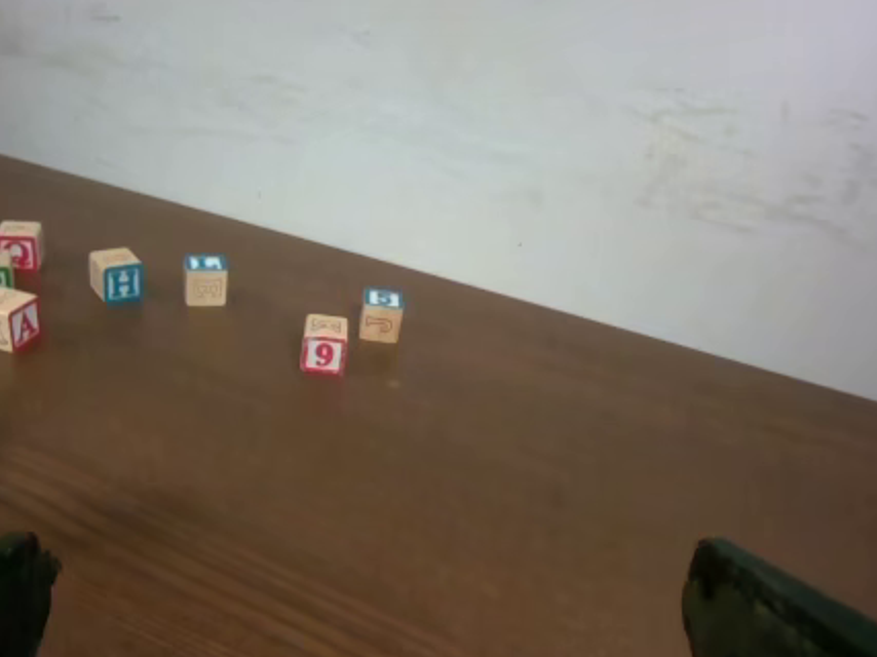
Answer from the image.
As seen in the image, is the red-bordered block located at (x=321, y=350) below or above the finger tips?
above
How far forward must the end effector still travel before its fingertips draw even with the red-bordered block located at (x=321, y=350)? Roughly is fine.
34 cm
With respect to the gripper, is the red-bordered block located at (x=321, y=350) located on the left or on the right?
left
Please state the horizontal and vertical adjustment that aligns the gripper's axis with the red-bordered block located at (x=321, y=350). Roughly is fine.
3 cm to the left / 13 cm down
